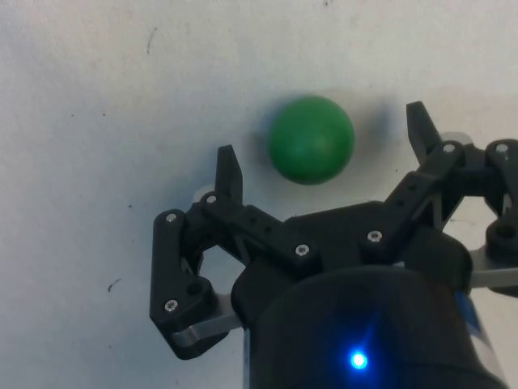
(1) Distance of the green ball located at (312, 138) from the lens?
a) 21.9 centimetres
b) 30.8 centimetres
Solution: a
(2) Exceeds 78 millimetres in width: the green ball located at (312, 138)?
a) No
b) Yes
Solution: a
